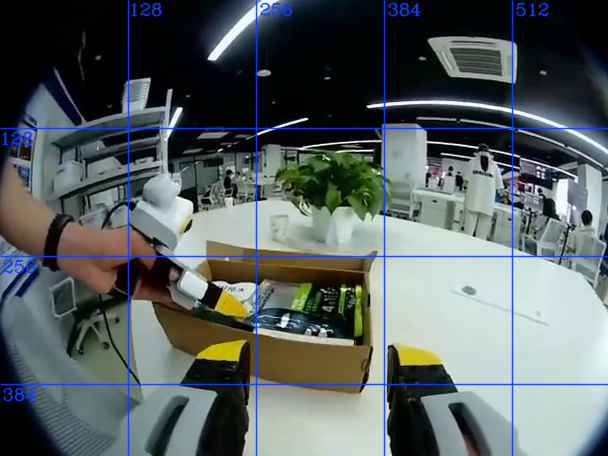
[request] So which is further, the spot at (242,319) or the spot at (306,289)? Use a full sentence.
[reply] Comparing the spot at (242,319) with the spot at (306,289), the object at greater depth is the spot at (306,289).
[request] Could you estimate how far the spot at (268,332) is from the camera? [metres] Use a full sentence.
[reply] The distance from the camera to the spot at (268,332) is 0.212 meters.
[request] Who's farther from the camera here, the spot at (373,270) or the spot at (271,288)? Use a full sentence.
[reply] Of the spot at (373,270) and the spot at (271,288), the more distant from the viewpoint is the spot at (373,270).
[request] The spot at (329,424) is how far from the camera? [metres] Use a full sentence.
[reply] The distance between the lens and the spot at (329,424) is 0.145 meters.
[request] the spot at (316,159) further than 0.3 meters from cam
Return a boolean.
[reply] True
